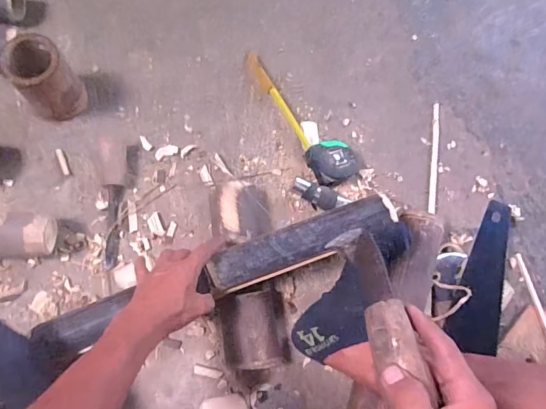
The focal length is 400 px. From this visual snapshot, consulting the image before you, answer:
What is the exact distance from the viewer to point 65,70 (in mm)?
623

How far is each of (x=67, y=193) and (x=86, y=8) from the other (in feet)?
1.236

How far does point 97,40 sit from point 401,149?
1.996ft

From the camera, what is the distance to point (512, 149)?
0.825 metres

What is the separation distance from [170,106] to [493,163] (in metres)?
0.635

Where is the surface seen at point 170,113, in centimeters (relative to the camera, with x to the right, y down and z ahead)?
(-18.5, -16.4, 72.6)

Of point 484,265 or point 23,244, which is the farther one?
point 484,265

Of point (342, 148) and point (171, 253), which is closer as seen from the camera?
point (171, 253)

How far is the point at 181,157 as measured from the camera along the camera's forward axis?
0.699 meters

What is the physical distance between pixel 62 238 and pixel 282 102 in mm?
434

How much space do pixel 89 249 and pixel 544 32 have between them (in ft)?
3.454

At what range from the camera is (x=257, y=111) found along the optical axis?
75.9 centimetres

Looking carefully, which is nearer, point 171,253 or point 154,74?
point 171,253

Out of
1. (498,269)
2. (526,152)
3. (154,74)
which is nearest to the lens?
(498,269)

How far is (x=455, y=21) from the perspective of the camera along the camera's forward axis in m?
0.899

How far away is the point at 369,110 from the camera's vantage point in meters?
0.802

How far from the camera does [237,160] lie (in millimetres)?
714

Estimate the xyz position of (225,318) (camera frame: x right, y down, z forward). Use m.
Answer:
(-0.074, 0.176, 0.624)

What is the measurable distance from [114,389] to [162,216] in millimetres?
344

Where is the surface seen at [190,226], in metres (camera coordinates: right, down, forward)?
(-0.137, 0.037, 0.666)

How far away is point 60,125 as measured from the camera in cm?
68.0

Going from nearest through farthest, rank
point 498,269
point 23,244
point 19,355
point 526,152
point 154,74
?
point 19,355 → point 23,244 → point 498,269 → point 154,74 → point 526,152

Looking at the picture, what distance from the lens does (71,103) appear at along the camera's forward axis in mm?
645
